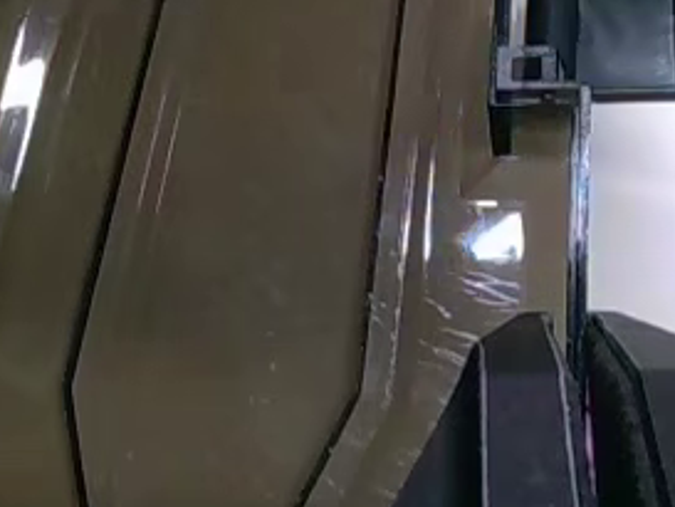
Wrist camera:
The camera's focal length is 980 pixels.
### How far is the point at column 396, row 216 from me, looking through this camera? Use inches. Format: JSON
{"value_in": 5.3}

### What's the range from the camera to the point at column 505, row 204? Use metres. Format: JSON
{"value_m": 0.128}

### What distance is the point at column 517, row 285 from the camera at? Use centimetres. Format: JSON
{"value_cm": 12.3}

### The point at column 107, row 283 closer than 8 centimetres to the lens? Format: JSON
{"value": false}

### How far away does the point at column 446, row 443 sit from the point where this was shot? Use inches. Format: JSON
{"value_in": 2.9}

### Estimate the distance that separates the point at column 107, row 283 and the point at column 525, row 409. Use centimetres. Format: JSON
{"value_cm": 8.2}

